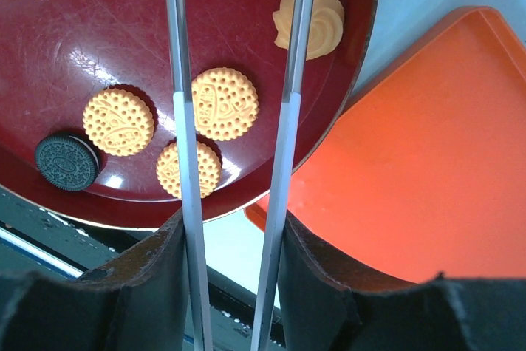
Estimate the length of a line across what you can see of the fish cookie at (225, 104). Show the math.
Actual span ≈ 4.7 cm
Edge pixels: (222, 68), (228, 139)
Span in the image = √((228 − 222)² + (139 − 68)²) = 71 px
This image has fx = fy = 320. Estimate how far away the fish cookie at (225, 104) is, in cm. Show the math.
Distance from the camera = focal length × actual span ÷ span in the image = 320 × 4.7 ÷ 71 = 21.2 cm
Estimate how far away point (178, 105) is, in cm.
11.1
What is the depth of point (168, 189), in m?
0.24
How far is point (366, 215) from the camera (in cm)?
26.0
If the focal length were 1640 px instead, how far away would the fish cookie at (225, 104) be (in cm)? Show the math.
Distance from the camera = focal length × actual span ÷ span in the image = 1640 × 4.7 ÷ 71 = 108.6 cm
